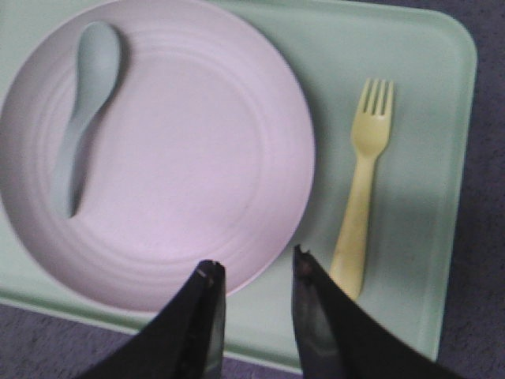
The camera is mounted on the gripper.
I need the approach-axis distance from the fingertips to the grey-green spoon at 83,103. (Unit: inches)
7.5

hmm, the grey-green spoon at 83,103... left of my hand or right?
left

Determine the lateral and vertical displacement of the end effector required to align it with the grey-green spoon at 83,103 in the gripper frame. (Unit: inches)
left by 5.0, up by 0.9

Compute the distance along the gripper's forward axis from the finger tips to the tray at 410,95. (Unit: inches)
7.2

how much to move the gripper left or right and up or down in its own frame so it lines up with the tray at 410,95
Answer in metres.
right by 0.109, up by 0.030

